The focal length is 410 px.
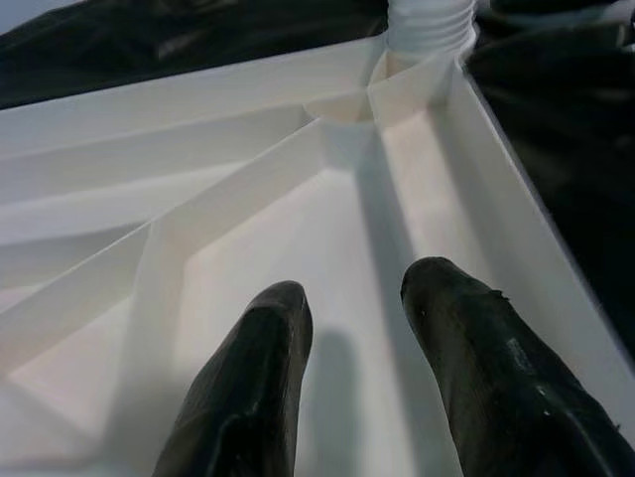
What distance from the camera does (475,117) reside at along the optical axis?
195 mm

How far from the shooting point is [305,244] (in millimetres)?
182

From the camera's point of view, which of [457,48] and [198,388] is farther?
[457,48]

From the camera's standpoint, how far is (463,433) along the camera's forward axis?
6.9cm

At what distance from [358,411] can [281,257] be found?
0.08 metres

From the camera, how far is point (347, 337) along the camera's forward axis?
5.76 inches

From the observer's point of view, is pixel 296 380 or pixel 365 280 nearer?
pixel 296 380

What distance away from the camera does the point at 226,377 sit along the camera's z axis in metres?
0.06

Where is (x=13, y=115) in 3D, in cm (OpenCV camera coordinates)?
(-18.9, -8.0, 24.3)

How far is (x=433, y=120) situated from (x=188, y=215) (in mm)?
134

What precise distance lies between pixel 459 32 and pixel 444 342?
200mm

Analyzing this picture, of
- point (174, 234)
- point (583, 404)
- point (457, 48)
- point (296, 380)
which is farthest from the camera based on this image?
point (457, 48)

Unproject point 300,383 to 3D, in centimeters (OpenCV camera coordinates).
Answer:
(-0.5, 2.8, 8.3)

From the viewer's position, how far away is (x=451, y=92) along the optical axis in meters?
0.22

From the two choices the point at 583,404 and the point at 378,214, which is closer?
the point at 583,404

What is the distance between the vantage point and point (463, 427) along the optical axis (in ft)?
0.23

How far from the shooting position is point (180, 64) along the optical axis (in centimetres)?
30.7

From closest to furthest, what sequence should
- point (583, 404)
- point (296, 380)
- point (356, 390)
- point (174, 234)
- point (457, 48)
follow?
point (583, 404) → point (296, 380) → point (356, 390) → point (174, 234) → point (457, 48)

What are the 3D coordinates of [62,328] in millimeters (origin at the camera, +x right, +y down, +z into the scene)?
(-110, 35, 169)

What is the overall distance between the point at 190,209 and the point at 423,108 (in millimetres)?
133

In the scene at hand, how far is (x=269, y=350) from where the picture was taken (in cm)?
6.8

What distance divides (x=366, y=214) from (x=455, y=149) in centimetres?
5.7
